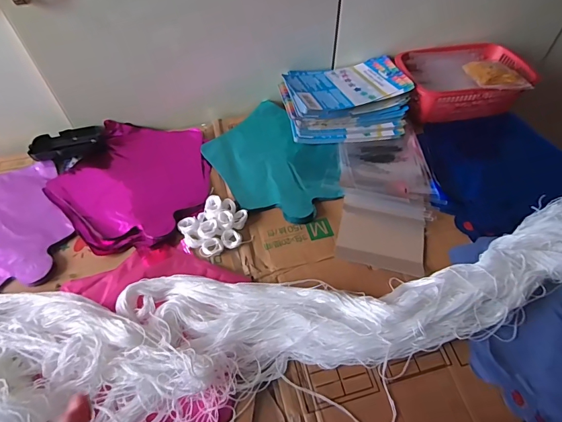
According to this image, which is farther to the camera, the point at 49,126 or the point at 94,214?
the point at 49,126

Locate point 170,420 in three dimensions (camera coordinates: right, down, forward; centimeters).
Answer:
(-11.3, 21.5, 38.7)

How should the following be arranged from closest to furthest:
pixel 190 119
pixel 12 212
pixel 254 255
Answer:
pixel 254 255 < pixel 12 212 < pixel 190 119

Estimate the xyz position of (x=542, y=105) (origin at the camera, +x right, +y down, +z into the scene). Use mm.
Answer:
(858, -347, 1232)

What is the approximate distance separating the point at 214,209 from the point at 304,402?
275 mm

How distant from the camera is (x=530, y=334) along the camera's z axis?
1.483ft

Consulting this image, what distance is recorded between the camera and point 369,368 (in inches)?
16.90

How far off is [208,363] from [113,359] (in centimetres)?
9.8

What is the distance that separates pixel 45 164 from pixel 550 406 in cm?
77.5

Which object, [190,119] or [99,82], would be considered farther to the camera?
[190,119]

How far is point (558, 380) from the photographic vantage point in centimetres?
42.4

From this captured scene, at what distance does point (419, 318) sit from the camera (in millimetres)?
434

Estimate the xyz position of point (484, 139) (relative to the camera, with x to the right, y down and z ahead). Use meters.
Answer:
(0.353, -0.124, 0.650)

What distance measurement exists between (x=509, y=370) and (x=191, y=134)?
57.2 centimetres

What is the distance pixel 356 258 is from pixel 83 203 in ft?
1.345

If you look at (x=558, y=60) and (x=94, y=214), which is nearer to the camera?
(x=94, y=214)

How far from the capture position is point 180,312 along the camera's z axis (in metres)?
0.433

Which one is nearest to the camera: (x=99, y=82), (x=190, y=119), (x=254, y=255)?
(x=254, y=255)

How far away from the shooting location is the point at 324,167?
60.0 centimetres

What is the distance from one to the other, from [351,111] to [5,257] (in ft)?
1.813

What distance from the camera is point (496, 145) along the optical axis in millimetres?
646

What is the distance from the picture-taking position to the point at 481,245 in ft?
1.683

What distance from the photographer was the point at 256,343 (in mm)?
436
